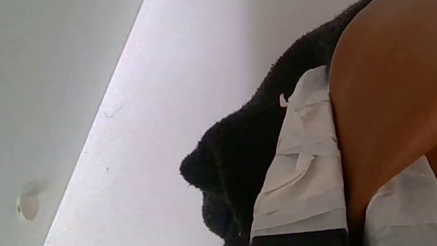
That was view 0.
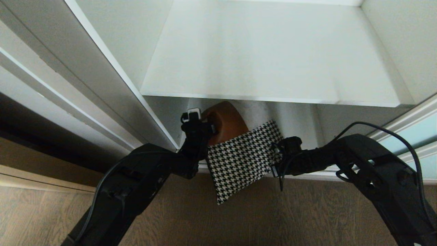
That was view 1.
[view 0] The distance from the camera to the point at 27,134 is 9.2 in.
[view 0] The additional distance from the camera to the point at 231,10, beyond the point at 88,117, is 2.8 in.
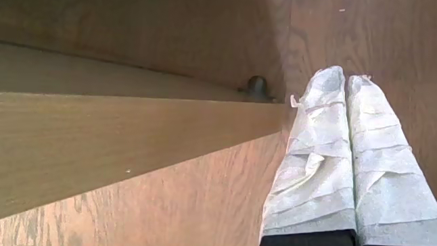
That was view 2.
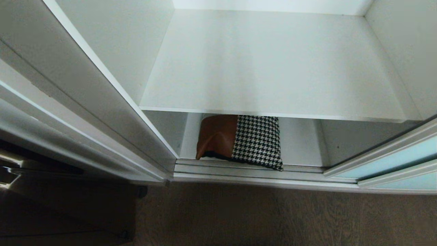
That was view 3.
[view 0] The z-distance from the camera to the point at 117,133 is 13.2 in.
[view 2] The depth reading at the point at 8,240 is 32.1 in.
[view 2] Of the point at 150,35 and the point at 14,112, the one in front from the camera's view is the point at 14,112.
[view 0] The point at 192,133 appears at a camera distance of 13.2 in.
